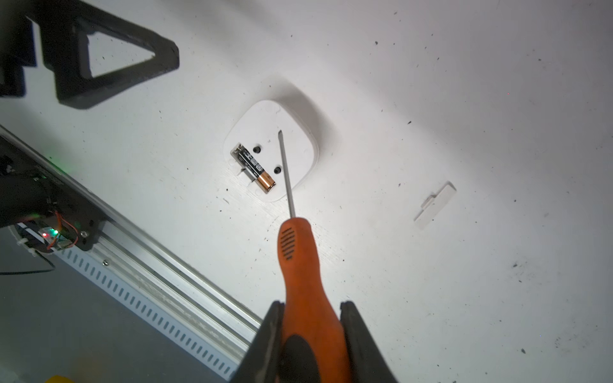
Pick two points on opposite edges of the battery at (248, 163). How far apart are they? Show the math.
Actual size ~ 5.9 cm
Opposite edges: (234, 147), (271, 189)
Size in the image = sqrt((271 - 234)**2 + (189 - 147)**2) = 56 px
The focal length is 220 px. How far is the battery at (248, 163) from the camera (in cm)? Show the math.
Distance = focal length * actual size / size in the image = 220 * 5.9 / 56 = 23.2 cm
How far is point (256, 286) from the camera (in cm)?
31.2
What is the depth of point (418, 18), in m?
0.218
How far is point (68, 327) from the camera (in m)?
0.390
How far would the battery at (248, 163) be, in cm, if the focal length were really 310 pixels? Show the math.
Distance = focal length * actual size / size in the image = 310 * 5.9 / 56 = 32.7 cm
